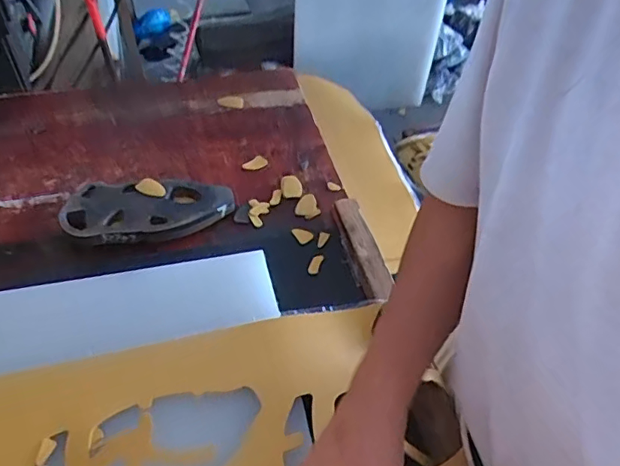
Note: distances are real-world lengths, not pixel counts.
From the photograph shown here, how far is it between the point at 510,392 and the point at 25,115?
808mm

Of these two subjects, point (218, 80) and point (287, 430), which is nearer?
point (287, 430)

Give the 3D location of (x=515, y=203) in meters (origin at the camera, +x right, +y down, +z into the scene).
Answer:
(0.122, -0.018, 0.310)

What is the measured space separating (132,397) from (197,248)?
20.9cm

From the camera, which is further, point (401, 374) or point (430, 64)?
point (430, 64)

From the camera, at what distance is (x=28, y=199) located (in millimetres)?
698

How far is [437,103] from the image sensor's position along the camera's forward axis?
232.5 cm

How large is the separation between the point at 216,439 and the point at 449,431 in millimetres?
228

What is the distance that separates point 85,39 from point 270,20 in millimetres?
755

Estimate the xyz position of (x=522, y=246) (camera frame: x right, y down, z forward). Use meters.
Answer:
(0.127, 0.008, 0.309)

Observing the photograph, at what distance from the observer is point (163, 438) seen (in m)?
0.47

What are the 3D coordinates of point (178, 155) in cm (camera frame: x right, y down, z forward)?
(-19.8, -11.6, 78.1)

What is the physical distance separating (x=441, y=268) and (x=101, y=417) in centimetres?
34.0

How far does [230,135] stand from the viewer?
812 millimetres

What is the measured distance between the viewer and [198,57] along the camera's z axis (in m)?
1.98

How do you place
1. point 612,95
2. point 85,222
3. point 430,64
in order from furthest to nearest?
point 430,64 > point 85,222 > point 612,95

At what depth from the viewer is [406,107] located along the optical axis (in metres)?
2.40

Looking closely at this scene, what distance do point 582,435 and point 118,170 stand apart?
0.67 m

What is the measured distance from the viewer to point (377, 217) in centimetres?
230.6

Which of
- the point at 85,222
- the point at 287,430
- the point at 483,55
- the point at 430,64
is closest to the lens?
the point at 483,55

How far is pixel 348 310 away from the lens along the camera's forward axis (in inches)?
23.29

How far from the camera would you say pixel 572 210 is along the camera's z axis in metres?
0.27

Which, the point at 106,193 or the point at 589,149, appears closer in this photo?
the point at 589,149
